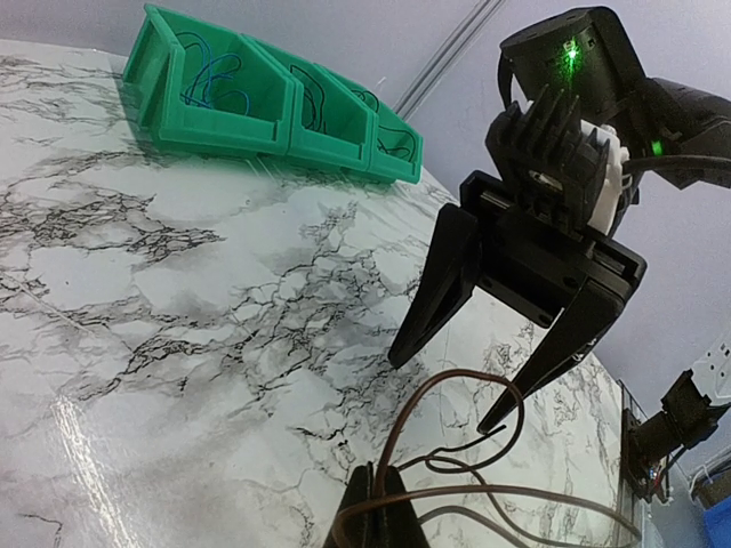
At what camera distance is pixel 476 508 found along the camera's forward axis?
203 mm

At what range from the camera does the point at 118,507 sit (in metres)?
0.101

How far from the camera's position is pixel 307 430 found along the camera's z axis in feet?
0.587

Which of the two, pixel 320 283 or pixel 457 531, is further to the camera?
pixel 320 283

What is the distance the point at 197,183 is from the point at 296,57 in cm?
26.5

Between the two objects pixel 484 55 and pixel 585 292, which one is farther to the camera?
pixel 484 55

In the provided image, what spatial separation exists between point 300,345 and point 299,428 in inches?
2.14

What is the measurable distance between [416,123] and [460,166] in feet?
0.484

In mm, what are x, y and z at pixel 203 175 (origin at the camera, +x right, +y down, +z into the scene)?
(-132, -83, 274)

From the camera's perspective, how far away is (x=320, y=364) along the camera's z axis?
0.217 m

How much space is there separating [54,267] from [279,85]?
24.6cm

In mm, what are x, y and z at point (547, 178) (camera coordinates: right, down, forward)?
(55, -33, 110)

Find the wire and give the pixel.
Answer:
[462, 372]

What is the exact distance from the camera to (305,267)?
273mm

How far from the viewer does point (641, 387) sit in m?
0.592

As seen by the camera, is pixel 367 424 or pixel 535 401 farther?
pixel 535 401

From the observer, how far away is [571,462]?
11.94 inches

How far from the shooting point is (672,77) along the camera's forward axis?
491mm
